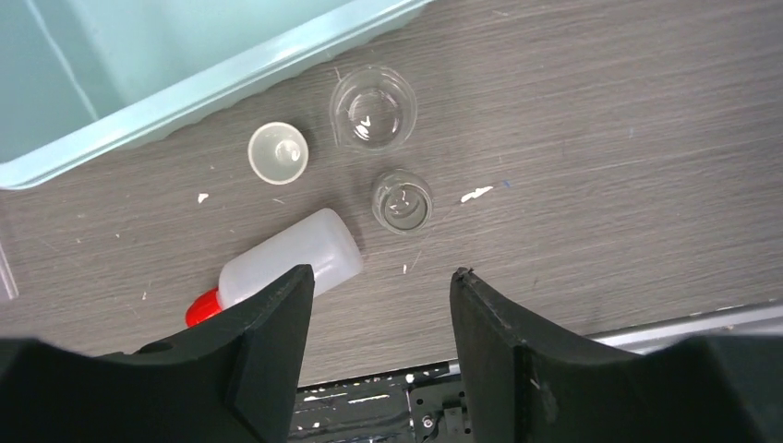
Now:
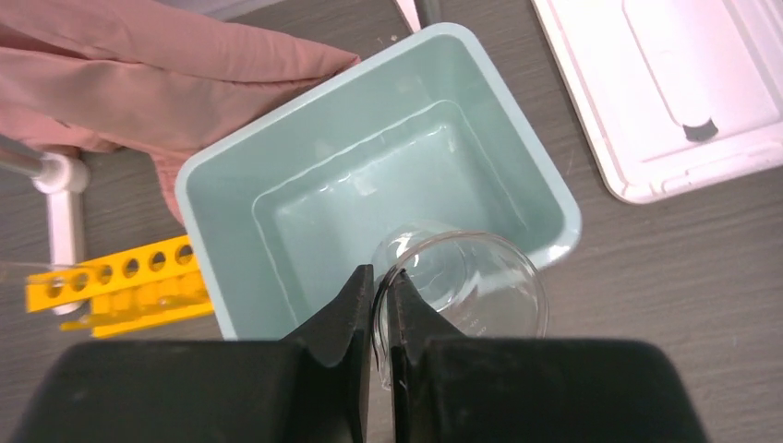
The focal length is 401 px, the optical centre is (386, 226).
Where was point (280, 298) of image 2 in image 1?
[49, 56]
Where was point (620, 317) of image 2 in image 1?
[520, 104]
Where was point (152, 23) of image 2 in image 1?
out of view
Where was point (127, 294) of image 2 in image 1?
out of view
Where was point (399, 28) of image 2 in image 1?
out of view
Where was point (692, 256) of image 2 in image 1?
[612, 29]
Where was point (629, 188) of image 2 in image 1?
out of view
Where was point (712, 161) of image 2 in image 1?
out of view
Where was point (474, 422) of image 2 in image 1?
on the gripper
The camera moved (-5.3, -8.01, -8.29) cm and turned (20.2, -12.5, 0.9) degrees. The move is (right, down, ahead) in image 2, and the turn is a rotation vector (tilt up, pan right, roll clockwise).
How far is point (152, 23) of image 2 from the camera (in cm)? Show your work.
In image 1: out of view, so can't triangulate
Estimated depth ≈ 22.6 cm
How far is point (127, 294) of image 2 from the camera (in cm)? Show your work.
In image 1: out of view, so can't triangulate
Estimated depth ≈ 45.8 cm
